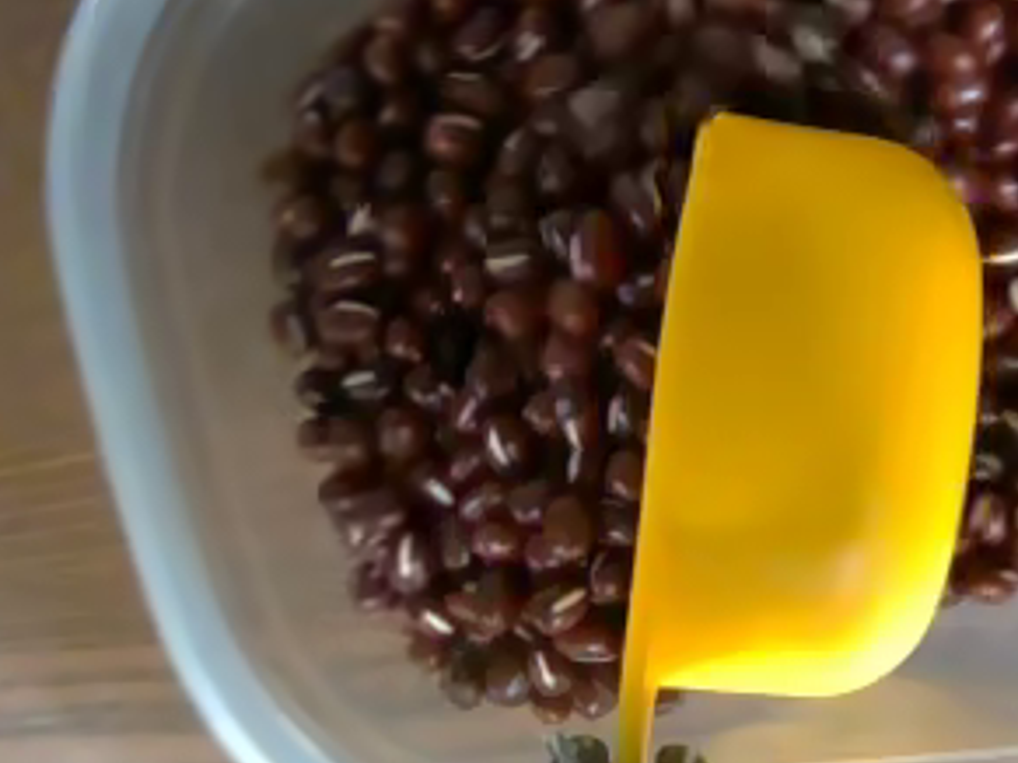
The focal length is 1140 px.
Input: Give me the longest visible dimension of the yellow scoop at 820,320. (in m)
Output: 0.053m
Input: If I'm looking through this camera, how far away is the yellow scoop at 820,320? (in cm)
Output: 10.2cm
